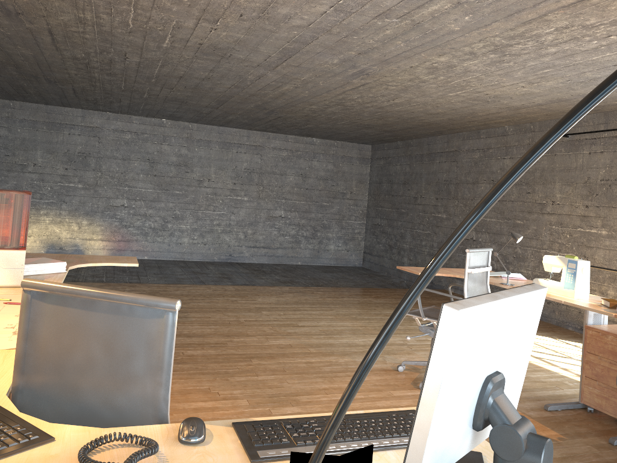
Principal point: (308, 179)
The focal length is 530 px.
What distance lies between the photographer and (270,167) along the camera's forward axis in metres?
10.6

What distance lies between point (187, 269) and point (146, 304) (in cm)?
798

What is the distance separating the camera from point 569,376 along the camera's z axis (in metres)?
4.34

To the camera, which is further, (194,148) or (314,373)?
(194,148)

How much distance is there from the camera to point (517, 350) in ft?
3.66

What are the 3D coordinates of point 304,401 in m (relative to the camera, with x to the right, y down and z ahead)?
(-0.02, 1.39, 3.34)

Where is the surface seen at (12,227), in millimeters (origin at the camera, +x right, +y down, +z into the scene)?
(-1908, 308, 3434)

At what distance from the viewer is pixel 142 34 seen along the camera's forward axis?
441 centimetres

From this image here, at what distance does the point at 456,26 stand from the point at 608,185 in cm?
343

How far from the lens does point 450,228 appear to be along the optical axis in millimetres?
8512

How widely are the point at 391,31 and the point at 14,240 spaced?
283cm

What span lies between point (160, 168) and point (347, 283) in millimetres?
4028

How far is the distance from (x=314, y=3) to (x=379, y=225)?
7727 millimetres

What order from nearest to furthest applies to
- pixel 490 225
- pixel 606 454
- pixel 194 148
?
pixel 606 454
pixel 490 225
pixel 194 148

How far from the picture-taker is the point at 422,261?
361 inches

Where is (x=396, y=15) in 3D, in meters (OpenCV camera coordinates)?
(0.58, -1.08, 3.49)

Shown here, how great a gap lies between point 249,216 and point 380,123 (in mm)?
3572

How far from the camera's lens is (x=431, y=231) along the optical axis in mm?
8987

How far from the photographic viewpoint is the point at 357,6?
3388mm

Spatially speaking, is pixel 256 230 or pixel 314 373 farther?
pixel 256 230

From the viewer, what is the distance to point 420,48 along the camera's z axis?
13.7ft

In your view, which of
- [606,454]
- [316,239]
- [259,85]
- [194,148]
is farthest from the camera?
[316,239]

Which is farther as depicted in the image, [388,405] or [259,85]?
[259,85]
